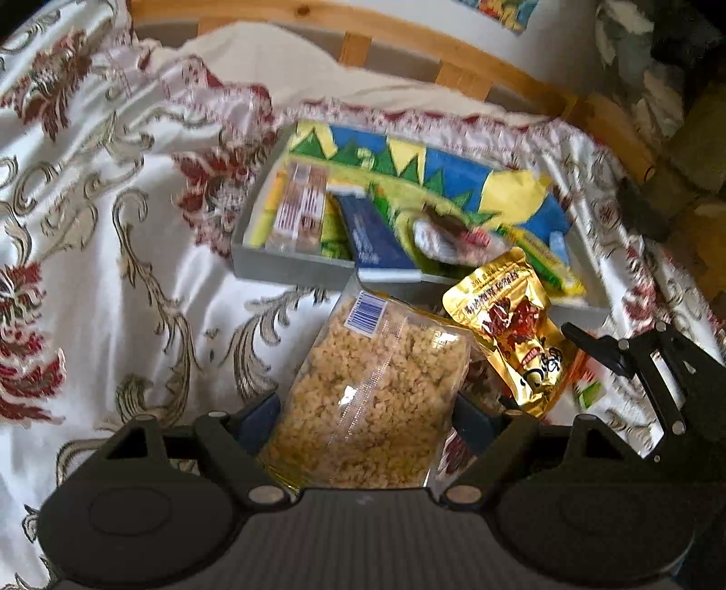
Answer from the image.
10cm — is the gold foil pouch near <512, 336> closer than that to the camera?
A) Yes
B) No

B

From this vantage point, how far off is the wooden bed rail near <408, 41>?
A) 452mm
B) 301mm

A

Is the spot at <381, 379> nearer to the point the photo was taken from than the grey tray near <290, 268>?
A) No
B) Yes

B

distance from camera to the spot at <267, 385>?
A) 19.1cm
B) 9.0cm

A

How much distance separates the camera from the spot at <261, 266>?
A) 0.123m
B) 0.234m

B

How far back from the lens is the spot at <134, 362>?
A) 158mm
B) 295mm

A

